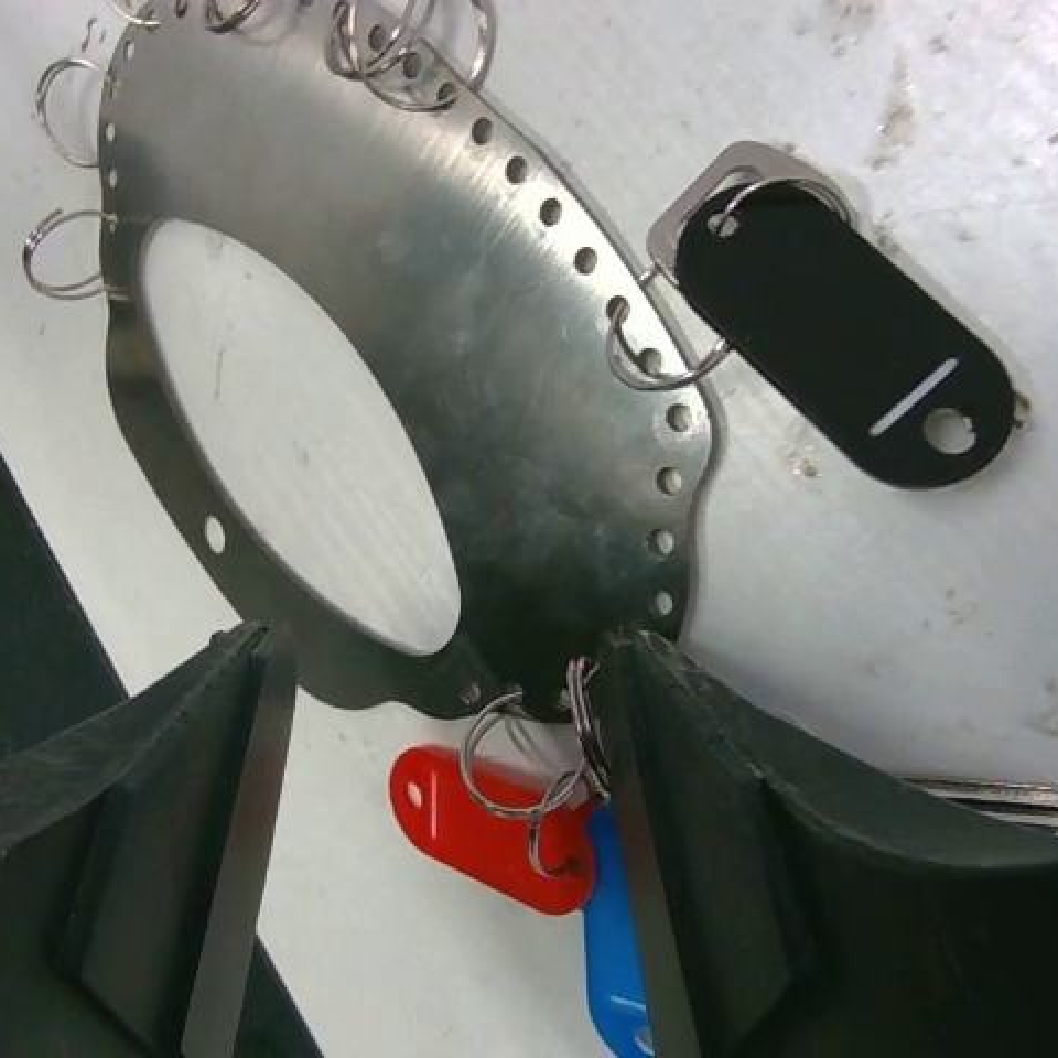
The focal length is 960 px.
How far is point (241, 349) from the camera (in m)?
0.20
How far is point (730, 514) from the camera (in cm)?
14.4
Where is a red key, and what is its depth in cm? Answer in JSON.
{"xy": [488, 821], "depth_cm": 17.1}
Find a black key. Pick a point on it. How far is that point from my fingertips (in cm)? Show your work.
Where the fingertips would meet: pixel (443, 645), depth ≈ 14.9 cm
Black key: pixel (836, 331), depth ≈ 12.3 cm
Ahead = object depth - fingertip depth = 12.3 - 14.9 = -2.6 cm
Right of the fingertips ≈ 5.1 cm
Down from the fingertips ≈ -4.4 cm
Straight-line distance = √(ahead² + right² + down²) = √((-2.6)² + 5.1² + (-4.4)²) = 7.2 cm
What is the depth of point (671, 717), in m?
0.11
